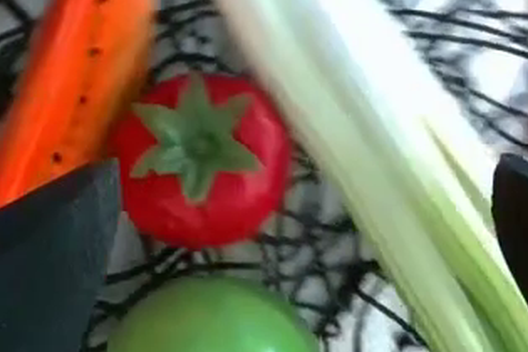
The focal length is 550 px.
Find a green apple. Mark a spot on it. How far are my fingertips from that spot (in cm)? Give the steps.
Where the fingertips would meet: at (318, 191), depth ≈ 10.9 cm
Green apple: at (218, 341), depth ≈ 17.9 cm
Forward = object depth − fingertip depth = 17.9 − 10.9 = 7.0 cm
Right of the fingertips ≈ -2.6 cm
Down from the fingertips ≈ 6.1 cm
Distance = √(forward² + right² + down²) = √(7.0² + (-2.6)² + 6.1²) = 9.6 cm
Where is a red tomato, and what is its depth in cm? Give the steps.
Pixel: (198, 158)
Edges: (201, 74), (201, 247)
Size in the image = 247 − 74 = 173 px
Real size ≈ 6.0 cm
Distance = focal length × real size / size in the image = 550 × 6.0 / 173 = 19.1 cm
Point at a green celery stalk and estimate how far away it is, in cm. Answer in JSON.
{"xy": [369, 114], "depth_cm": 18.3}
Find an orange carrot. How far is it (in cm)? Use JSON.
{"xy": [67, 47], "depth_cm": 17.1}
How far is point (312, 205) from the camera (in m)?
0.277
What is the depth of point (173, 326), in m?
0.182
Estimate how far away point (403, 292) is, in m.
0.178
